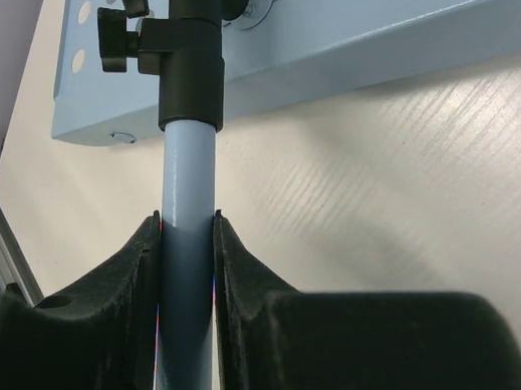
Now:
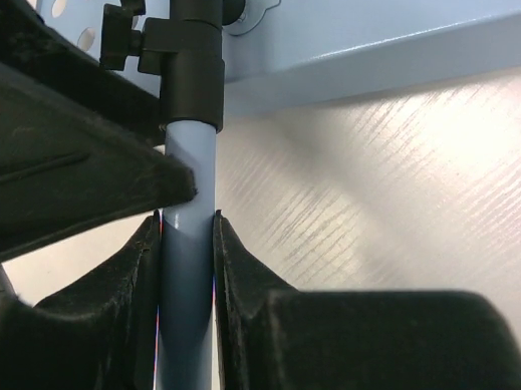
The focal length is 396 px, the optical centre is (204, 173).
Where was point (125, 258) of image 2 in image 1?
on the gripper
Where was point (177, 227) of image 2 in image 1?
moved
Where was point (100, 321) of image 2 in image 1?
on the gripper
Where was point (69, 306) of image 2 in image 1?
on the gripper
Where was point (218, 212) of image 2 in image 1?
on the gripper
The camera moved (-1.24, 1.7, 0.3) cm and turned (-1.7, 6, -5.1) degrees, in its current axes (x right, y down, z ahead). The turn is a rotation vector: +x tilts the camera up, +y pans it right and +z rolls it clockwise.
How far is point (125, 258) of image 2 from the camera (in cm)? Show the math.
Same point in image 1: it moves with the camera, so can't triangulate
Depth by eye ≈ 10.2 cm
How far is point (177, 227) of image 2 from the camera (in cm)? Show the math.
Same point in image 1: it moved, so can't triangulate
Depth by eye ≈ 13.3 cm
